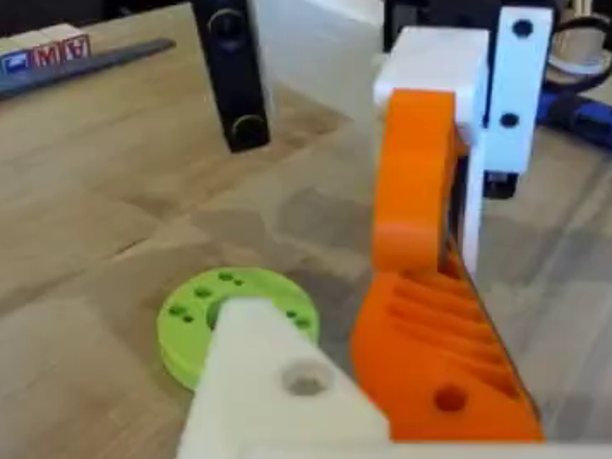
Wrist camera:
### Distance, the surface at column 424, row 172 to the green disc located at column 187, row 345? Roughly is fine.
About 21 cm.

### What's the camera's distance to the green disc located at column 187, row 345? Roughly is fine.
About 34 cm.

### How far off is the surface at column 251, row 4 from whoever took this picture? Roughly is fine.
About 32 cm.

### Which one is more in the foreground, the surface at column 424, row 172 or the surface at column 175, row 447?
The surface at column 424, row 172.

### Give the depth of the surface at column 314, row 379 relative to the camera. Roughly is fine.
About 11 cm.

